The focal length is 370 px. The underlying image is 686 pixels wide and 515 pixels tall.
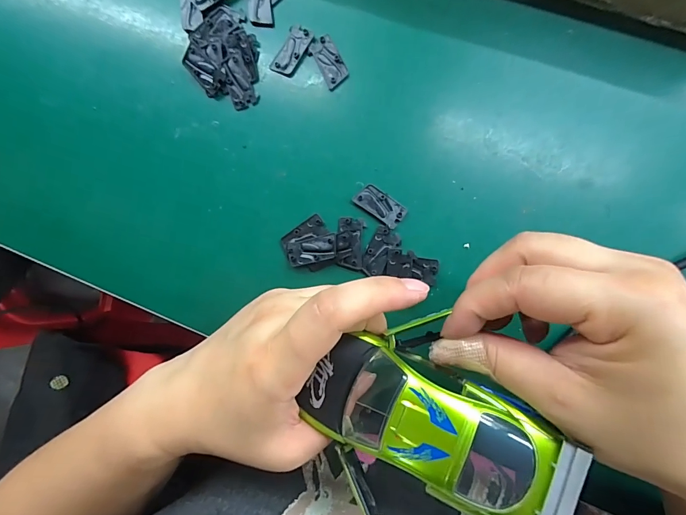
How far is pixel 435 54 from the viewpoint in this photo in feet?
0.786

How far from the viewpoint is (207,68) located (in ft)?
0.829

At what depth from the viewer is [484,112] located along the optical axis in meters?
0.238

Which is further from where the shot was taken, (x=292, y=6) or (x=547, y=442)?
(x=292, y=6)

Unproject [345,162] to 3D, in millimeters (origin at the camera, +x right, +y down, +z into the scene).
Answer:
(2, -65, 251)

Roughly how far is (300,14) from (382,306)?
0.214m

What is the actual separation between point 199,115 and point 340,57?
0.107m

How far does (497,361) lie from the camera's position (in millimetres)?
155

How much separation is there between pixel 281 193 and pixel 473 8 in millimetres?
172

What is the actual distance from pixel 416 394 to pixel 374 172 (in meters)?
0.148

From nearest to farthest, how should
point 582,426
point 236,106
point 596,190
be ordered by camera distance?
point 582,426 → point 596,190 → point 236,106

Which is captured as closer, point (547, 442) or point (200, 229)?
point (547, 442)

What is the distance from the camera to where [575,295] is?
0.416 ft

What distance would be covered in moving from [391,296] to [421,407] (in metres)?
0.049

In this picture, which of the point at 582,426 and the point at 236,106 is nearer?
the point at 582,426

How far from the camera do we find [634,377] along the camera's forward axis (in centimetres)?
12.2

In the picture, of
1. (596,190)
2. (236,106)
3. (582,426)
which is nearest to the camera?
(582,426)

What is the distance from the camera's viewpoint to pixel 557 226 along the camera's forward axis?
0.752ft

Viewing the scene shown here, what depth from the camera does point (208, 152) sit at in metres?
0.260

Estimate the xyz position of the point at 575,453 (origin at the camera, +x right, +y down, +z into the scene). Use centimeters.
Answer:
(8.8, 7.4, 14.0)

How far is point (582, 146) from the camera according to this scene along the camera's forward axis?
0.231 meters

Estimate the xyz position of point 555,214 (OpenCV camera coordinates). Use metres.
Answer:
(0.133, -0.027, 0.230)

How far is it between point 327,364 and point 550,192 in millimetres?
174
